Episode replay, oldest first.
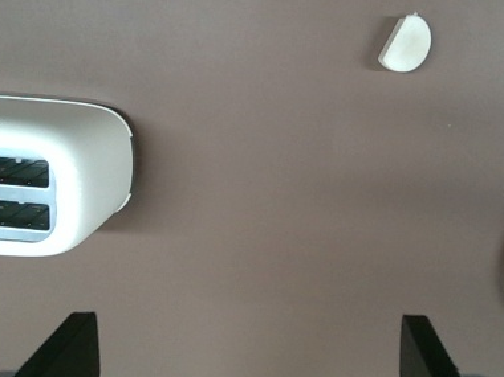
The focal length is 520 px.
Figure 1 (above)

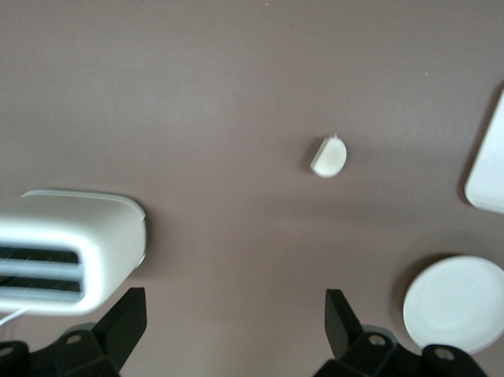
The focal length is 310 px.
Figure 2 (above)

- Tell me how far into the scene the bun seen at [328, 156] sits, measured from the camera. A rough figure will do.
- about 48 centimetres
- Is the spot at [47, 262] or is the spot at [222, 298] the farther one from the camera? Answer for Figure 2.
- the spot at [222, 298]
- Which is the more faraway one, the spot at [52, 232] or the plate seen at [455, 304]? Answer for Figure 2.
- the plate seen at [455, 304]
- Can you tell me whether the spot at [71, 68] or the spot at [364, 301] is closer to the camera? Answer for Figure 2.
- the spot at [71, 68]
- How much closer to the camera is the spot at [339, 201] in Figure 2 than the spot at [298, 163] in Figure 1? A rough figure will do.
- 8 centimetres
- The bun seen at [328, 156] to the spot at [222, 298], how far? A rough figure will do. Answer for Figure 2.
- about 32 centimetres
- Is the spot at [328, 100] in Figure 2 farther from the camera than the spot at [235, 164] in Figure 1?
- no
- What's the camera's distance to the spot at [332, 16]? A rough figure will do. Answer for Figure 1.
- about 57 centimetres
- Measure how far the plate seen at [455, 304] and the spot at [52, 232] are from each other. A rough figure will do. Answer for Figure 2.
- about 68 centimetres
